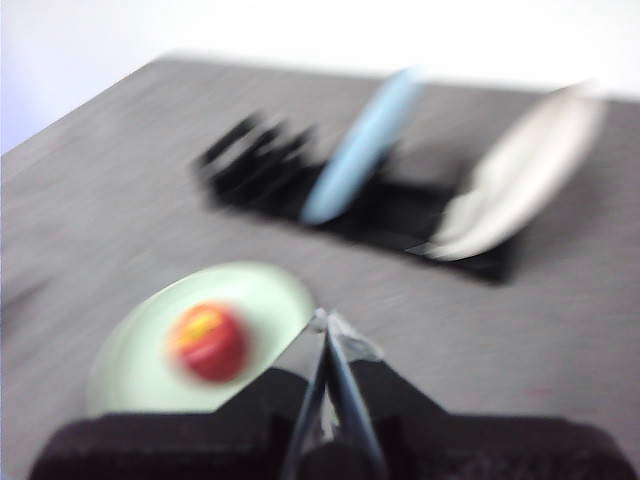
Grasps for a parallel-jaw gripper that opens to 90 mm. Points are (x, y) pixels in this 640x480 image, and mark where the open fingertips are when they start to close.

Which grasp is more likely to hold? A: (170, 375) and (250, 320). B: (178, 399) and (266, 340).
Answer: A

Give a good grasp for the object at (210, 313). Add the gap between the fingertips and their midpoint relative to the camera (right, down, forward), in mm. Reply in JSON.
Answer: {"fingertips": [[166, 373], [253, 321]], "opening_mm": 89, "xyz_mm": [-108, 101, 421]}

